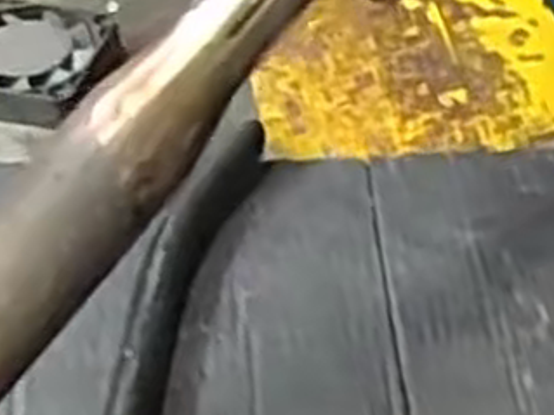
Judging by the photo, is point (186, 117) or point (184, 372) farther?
point (184, 372)

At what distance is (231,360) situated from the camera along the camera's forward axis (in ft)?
0.939

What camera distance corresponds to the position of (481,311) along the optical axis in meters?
0.296

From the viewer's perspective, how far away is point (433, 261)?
0.308 meters

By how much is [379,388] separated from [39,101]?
0.414 feet

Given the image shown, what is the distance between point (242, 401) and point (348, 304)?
37mm

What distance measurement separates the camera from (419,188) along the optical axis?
328mm

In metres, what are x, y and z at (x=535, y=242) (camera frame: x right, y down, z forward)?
(0.061, 0.008, 0.311)

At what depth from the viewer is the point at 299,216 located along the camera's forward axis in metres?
0.321

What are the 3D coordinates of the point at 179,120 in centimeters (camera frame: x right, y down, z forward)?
(-1.5, -1.3, 19.9)

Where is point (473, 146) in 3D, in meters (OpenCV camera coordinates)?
(0.051, -0.016, 0.345)

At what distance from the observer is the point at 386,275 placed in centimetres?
30.6

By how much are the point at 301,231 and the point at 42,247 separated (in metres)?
0.128

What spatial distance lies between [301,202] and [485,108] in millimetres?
63

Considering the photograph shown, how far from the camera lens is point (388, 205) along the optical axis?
1.059ft

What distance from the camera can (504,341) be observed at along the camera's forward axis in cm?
28.8

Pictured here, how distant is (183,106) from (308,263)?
116 mm

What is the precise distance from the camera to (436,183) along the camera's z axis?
33.0 cm

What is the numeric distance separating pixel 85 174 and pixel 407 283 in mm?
124
